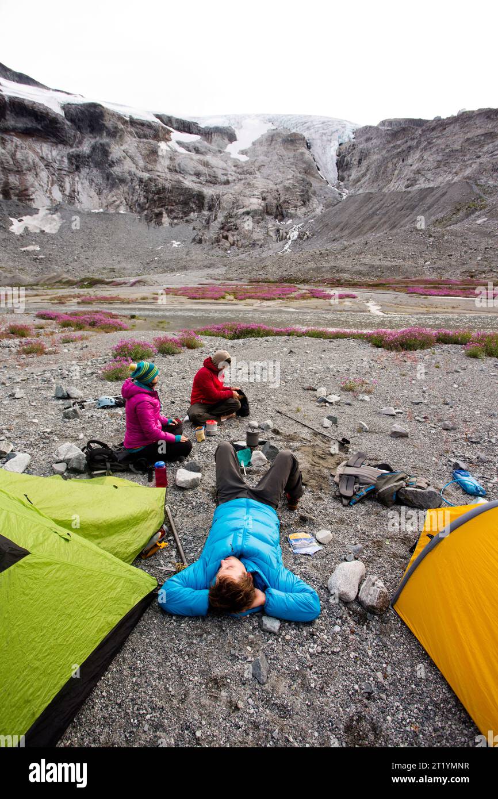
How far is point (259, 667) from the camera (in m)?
3.27
